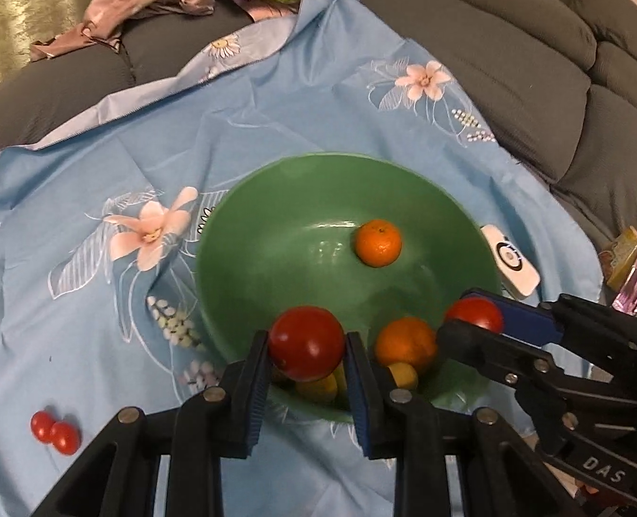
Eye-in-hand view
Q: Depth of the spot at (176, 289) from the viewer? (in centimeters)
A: Somewhere near 20.9 cm.
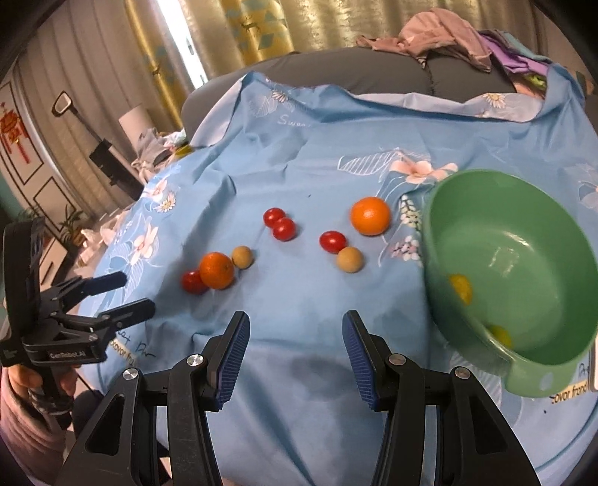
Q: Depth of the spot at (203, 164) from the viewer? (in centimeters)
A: Somewhere near 47.7 cm.
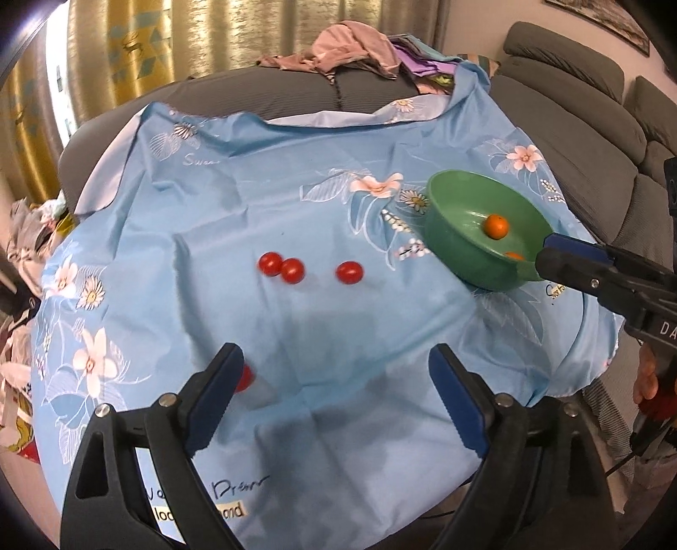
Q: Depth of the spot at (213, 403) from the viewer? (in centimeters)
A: Somewhere near 7.5 cm.
